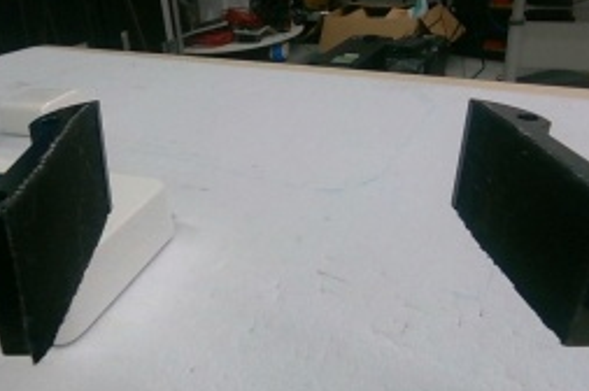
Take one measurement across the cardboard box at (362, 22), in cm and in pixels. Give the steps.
Real size ≈ 48.2 cm
Edges: (321, 30), (411, 14)
Apparent size = √((411 - 321)² + (30 - 14)²) = 91 px
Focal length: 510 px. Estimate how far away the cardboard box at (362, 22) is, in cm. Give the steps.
Distance = focal length · real size / apparent size = 510 · 48.2 / 91 = 270.1 cm
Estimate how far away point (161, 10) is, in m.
2.727
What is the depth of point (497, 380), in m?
0.165
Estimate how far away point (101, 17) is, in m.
1.576
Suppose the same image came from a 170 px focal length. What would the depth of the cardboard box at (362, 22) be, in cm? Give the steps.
Distance = focal length · real size / apparent size = 170 · 48.2 / 91 = 90.0 cm
